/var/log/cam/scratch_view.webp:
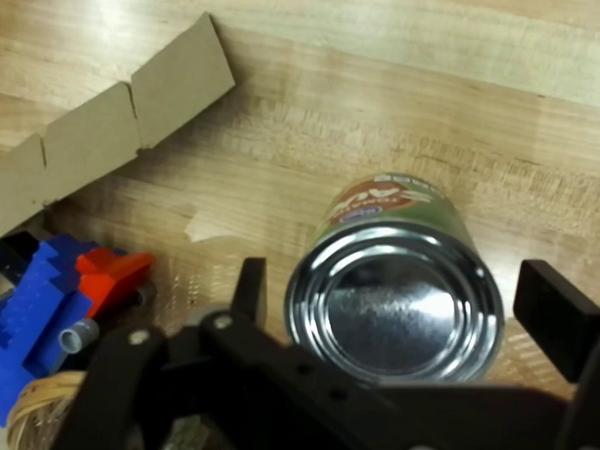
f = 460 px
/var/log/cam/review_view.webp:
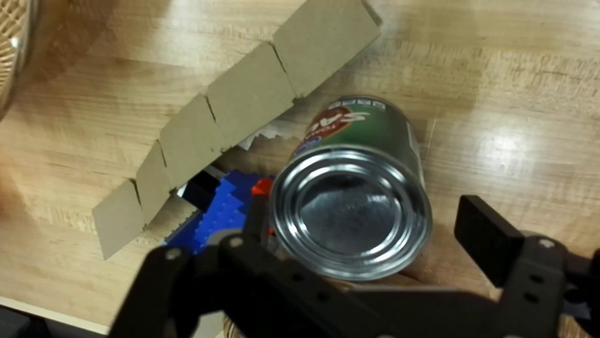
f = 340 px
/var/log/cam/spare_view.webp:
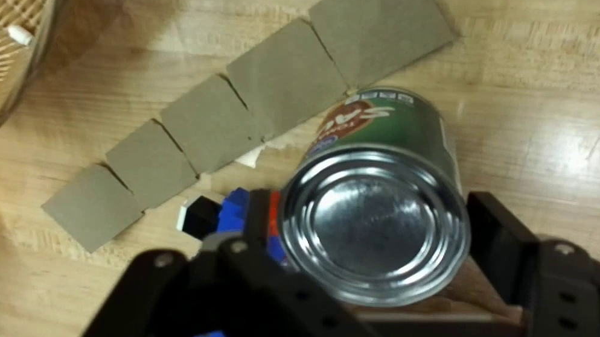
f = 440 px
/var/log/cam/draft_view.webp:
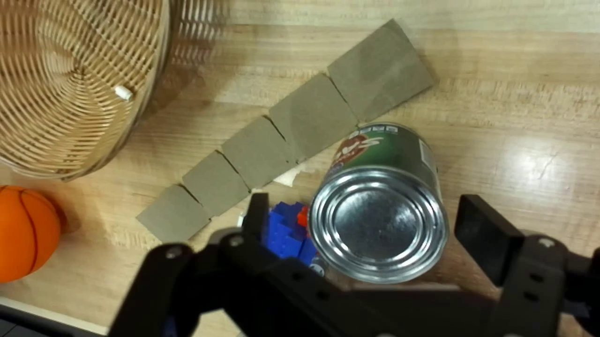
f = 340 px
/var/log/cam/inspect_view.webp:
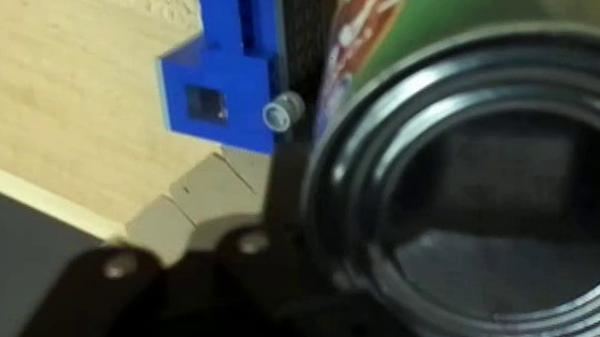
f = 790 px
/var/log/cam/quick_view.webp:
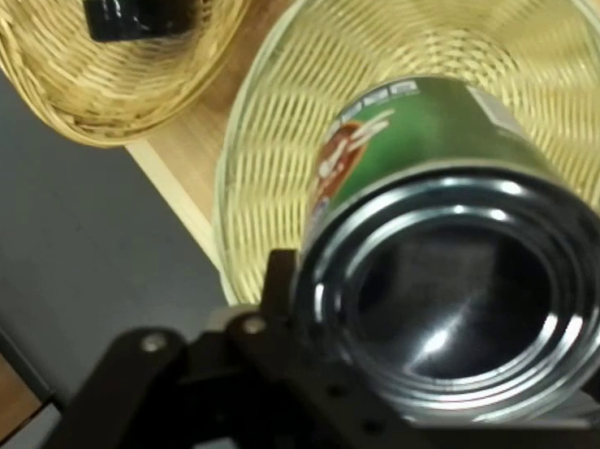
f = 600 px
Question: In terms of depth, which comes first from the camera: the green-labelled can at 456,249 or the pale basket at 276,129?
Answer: The green-labelled can

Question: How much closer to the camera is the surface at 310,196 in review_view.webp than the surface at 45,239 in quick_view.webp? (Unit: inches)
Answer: 74.4 in

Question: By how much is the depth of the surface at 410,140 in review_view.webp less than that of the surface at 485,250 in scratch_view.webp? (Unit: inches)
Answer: 1.7 in

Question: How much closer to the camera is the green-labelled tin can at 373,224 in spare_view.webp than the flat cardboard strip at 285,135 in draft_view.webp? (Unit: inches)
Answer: 3.5 in

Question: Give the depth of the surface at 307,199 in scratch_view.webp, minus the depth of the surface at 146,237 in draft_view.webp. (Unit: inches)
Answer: -4.6 in

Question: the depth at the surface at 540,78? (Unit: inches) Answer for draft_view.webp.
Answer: ~7.4 in

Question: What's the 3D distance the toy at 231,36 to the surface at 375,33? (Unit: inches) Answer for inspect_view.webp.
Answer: ~5.9 in

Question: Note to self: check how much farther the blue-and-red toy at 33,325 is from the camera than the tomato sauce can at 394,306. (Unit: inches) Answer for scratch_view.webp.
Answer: ~2.6 in

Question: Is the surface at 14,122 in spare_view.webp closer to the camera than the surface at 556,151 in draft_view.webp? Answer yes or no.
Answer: No

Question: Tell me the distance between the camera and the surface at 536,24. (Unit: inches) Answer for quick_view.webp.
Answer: ~9.2 in

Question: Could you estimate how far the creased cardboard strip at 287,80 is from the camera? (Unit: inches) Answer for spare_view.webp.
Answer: ~8.5 in

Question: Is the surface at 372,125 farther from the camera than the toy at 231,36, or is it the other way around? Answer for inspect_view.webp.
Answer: The toy at 231,36

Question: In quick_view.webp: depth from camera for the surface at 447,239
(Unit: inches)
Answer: ~4.8 in

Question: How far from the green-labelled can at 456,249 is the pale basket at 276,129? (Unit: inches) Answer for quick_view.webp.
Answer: ~6.9 in

